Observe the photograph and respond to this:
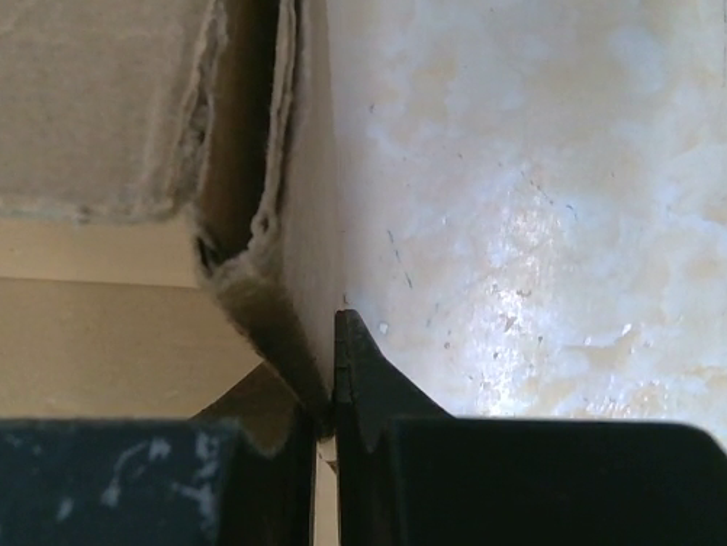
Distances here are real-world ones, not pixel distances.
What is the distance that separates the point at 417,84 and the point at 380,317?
88 millimetres

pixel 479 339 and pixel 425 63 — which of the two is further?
pixel 479 339

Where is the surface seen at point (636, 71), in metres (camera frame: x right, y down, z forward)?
(0.095, -0.070, 0.198)

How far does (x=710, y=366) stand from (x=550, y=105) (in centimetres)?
11.7

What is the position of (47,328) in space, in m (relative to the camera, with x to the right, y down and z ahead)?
(-0.123, 0.022, 0.216)

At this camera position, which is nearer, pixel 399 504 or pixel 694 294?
pixel 399 504

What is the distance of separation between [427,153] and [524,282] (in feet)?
0.201

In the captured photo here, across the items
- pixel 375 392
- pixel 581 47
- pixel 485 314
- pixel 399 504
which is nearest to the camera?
pixel 399 504

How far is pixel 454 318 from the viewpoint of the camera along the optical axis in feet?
0.730

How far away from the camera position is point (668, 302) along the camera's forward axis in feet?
0.712

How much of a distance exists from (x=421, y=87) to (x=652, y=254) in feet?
0.344

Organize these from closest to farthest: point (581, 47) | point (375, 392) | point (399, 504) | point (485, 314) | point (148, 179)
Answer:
point (399, 504) < point (148, 179) < point (375, 392) < point (581, 47) < point (485, 314)

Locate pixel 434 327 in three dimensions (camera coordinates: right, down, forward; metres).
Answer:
(0.027, 0.021, 0.224)

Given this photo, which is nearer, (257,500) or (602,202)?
(257,500)

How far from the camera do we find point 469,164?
209 mm

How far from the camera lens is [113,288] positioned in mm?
217

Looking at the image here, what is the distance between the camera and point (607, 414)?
22.9 centimetres

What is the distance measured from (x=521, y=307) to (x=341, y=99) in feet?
0.339

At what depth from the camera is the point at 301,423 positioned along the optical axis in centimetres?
7.8

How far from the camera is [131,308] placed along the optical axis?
0.707ft

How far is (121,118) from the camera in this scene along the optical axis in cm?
5.5

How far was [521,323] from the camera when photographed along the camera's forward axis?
22.2 centimetres

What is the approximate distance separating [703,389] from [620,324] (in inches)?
1.65
